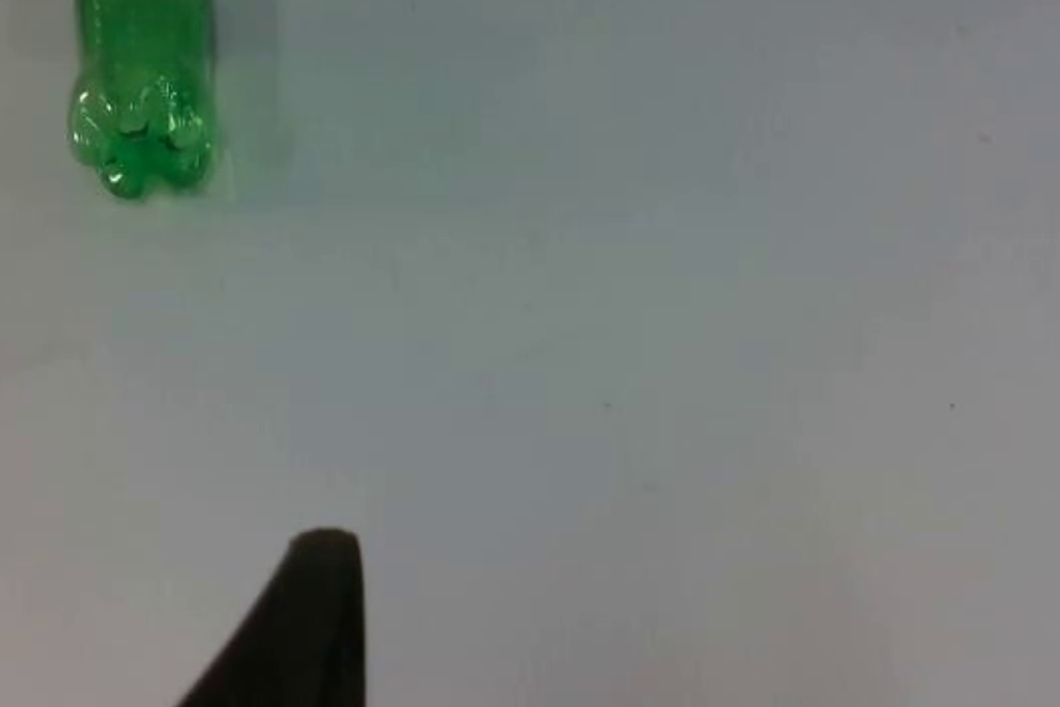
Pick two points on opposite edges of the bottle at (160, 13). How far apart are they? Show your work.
Real size ≈ 6.0 cm
Endpoints: (77, 13), (209, 13)
Size in the image = 209 - 77 = 132 px
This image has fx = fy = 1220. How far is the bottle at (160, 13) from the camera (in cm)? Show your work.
Distance = focal length * real size / size in the image = 1220 * 6.0 / 132 = 55.5 cm
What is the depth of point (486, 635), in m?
0.411
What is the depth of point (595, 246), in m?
0.521
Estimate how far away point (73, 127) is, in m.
0.525
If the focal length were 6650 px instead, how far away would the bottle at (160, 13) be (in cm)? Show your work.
Distance = focal length * real size / size in the image = 6650 * 6.0 / 132 = 302.3 cm
